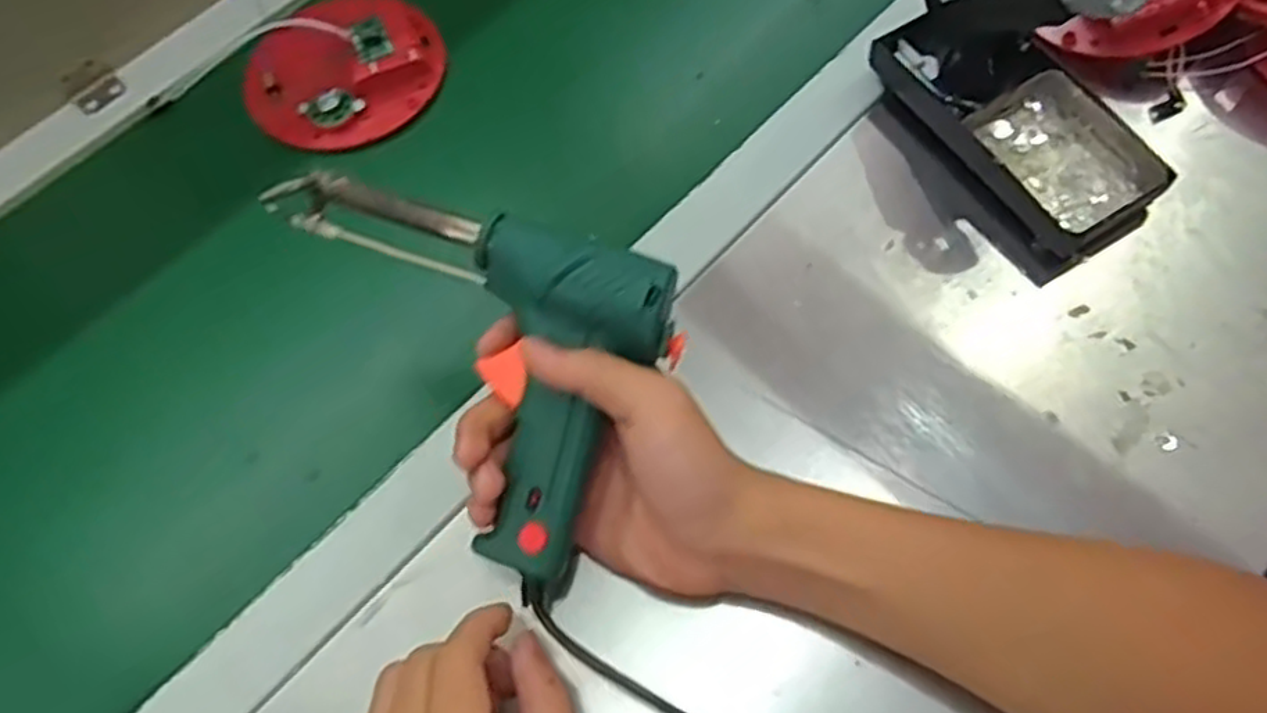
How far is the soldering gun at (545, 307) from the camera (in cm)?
39.0
